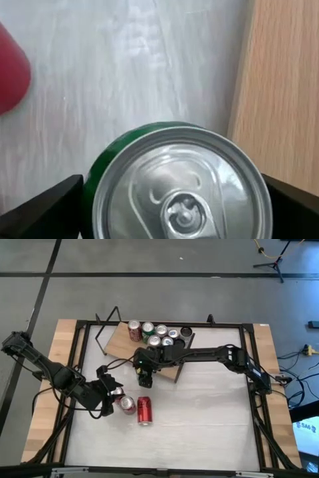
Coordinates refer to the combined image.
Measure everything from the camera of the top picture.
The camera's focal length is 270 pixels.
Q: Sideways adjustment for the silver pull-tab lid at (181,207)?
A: 0.1 cm to the right
